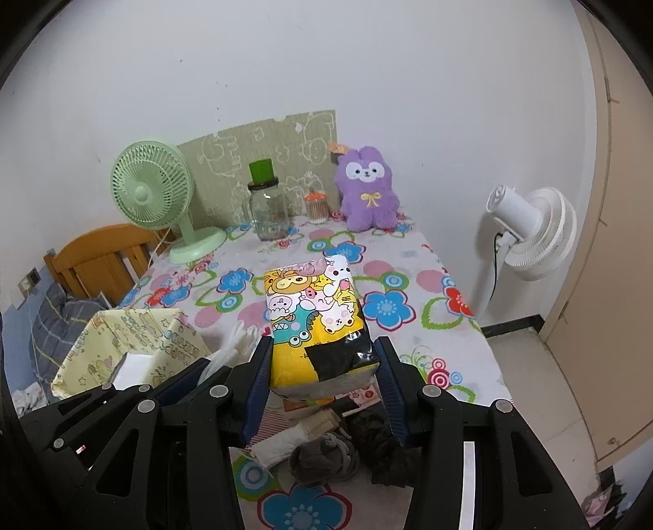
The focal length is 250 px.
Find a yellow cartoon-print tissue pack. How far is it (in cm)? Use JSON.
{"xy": [323, 354], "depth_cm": 10.7}
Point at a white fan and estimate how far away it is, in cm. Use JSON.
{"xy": [536, 241], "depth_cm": 47.9}
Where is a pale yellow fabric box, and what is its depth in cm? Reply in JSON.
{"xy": [175, 346], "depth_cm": 22.8}
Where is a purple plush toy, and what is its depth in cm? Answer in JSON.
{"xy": [363, 179], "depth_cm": 53.3}
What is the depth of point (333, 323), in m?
0.12
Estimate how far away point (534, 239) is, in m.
0.49
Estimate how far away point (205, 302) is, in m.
0.42
